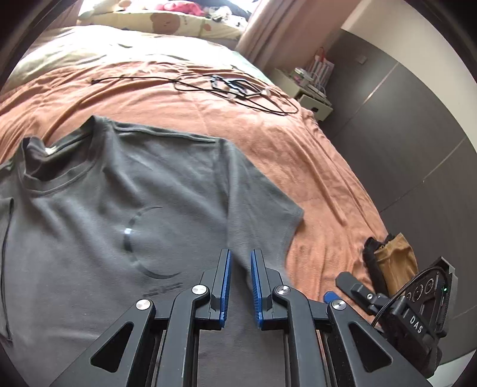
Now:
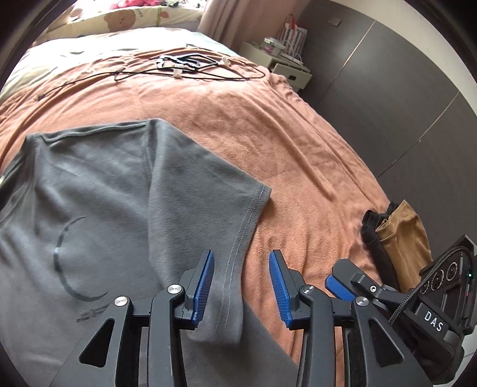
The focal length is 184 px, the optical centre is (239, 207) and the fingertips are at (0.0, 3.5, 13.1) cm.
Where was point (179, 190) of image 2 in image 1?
[249, 201]
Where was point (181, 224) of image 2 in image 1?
[253, 225]
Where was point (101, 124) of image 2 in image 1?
[173, 129]
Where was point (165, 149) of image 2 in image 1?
[238, 167]
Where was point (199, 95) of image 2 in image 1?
[254, 125]
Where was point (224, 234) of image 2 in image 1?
[274, 238]
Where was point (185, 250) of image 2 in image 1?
[255, 244]
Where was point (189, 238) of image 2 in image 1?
[257, 236]
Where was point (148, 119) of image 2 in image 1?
[216, 137]
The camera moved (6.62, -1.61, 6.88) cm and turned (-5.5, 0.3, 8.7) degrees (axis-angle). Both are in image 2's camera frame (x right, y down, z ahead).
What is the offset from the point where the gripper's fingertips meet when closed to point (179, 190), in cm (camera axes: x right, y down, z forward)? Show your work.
Same point in image 1: (249, 201)
Lens distortion: small
Without the rotation = (249, 201) rotated by (5.5, -0.3, -8.7) degrees = (246, 182)
Parallax in x = 246 - 179 = 67 px
Pixels from centre = 246 - 239 = 7 px
Depth = (focal length * move right - pixels from centre * move ahead) / parallax = (184 * 6.62 - 7 * 6.88) / 67 = (1218.08 - 48.16) / 67 = 1169.92 / 67 = 17.5 cm
Right of the camera ~ -5.9 cm
Down from the camera ~ -1.7 cm
From the fingertips = (right, down, depth) - fingertips = (-5.9, -1.7, 17.5) - (0.0, 3.5, 13.1) = (-5.9, -5.2, 4.4) cm
Between the fingers? no
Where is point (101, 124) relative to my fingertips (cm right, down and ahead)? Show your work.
Same point in image 1: (173, 129)
Lens distortion: too large to triangulate
Estimated depth ~ 18.3 cm
Right of the camera ~ -19.2 cm
Down from the camera ~ -11.6 cm
From the fingertips = (right, down, depth) - fingertips = (-19.2, -11.6, 18.3) - (0.0, 3.5, 13.1) = (-19.2, -15.1, 5.2) cm
Between the fingers? no
